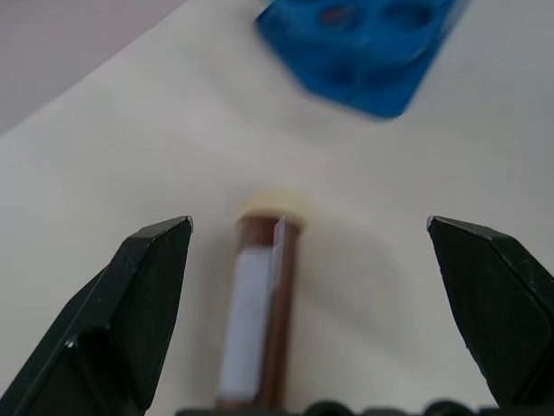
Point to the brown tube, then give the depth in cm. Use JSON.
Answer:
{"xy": [259, 321], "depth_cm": 13.6}

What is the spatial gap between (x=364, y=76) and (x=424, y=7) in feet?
0.155

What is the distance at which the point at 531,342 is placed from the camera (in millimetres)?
63

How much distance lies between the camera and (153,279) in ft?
0.241

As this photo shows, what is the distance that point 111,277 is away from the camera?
67 mm

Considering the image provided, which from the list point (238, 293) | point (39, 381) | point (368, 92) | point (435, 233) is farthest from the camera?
point (368, 92)

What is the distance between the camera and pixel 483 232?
0.262 feet

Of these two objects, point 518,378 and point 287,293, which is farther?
point 287,293

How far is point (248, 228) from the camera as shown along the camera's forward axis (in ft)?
0.508

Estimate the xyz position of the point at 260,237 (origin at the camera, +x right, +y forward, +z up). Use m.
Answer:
(-0.007, 0.151, -0.012)

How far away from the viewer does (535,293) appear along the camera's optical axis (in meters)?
0.062

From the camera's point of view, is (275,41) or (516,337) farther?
(275,41)

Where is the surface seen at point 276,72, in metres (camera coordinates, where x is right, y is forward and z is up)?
(-0.001, 0.226, 0.085)

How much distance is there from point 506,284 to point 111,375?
0.076 m

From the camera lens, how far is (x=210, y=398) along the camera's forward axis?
0.143 metres

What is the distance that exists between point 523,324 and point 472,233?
2.3cm

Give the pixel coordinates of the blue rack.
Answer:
(368,43)

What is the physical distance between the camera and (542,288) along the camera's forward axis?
0.064 m

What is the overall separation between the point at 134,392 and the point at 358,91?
0.193 meters
